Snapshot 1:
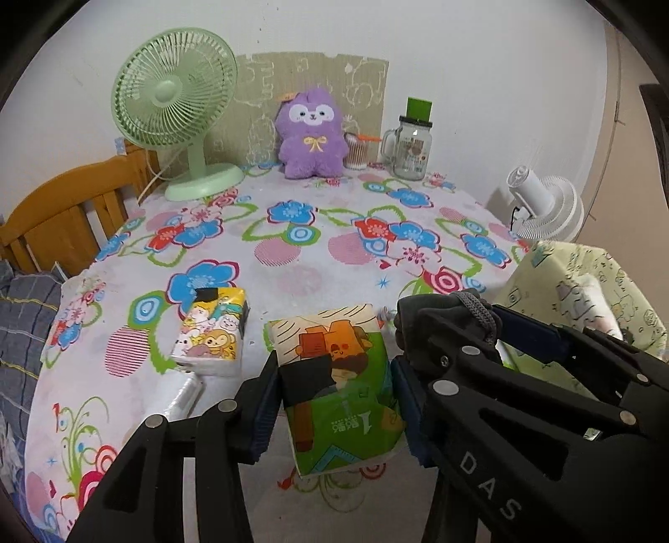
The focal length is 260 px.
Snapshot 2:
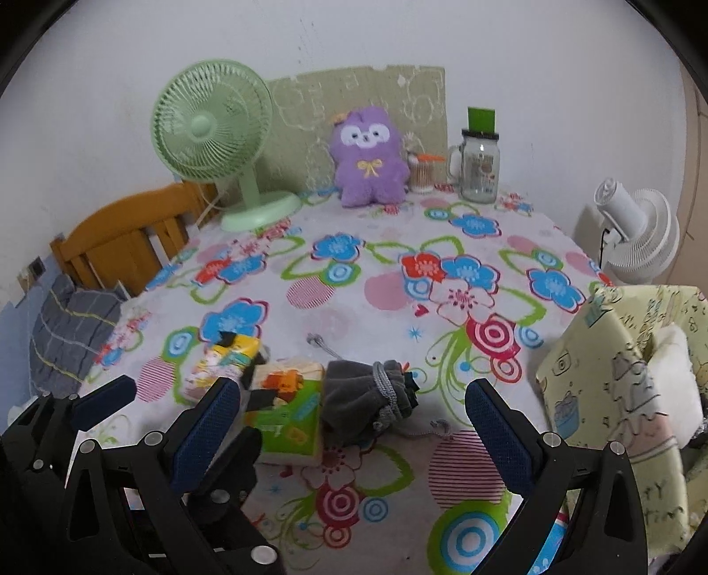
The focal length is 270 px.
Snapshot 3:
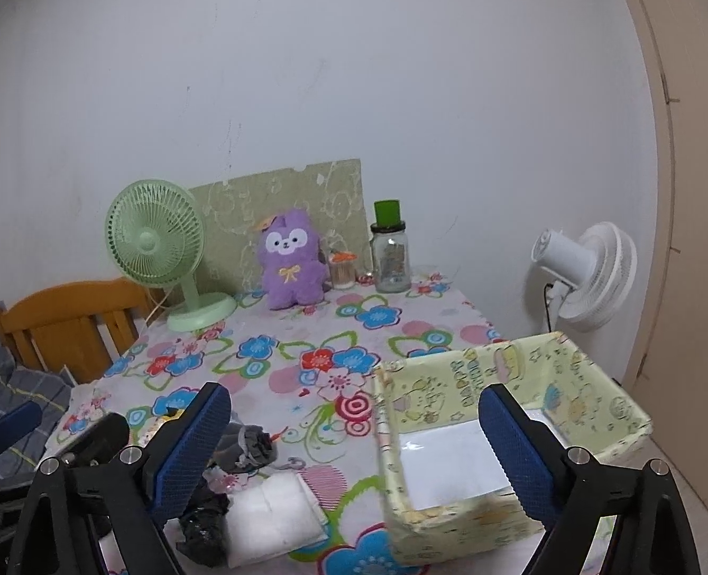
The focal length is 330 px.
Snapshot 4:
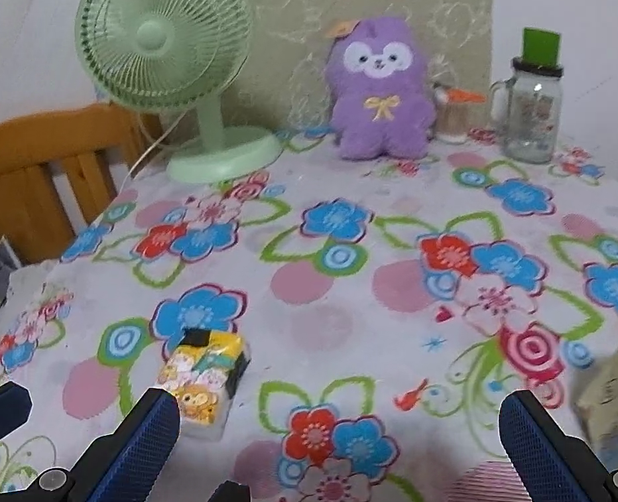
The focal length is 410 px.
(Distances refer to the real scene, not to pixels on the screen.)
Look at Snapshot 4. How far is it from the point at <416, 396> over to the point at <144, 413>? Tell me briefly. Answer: Straight-line distance, the point at <416, 396> to the point at <144, 413>: 19.1cm.
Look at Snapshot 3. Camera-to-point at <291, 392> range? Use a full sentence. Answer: The point at <291, 392> lies at roughly 41.0cm from the camera.
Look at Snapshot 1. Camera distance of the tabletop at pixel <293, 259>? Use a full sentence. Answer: The camera sees the tabletop at pixel <293, 259> at a depth of 27.8cm.
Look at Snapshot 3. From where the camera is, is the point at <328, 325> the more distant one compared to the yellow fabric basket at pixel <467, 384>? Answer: Yes.
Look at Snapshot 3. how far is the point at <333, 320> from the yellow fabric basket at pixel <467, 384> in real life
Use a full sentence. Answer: Taking depth into account, the yellow fabric basket at pixel <467, 384> and the point at <333, 320> are 34.5cm apart.
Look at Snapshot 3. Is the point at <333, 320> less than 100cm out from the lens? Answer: Yes.
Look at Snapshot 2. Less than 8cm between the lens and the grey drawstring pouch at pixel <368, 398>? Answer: No.
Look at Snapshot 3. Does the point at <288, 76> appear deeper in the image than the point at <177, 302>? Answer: No.
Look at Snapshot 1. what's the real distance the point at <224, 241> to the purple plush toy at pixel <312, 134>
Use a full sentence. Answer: The point at <224, 241> and the purple plush toy at pixel <312, 134> are 28.7cm apart.
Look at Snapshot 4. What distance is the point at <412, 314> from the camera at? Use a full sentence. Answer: The distance from the camera to the point at <412, 314> is 30.3cm.
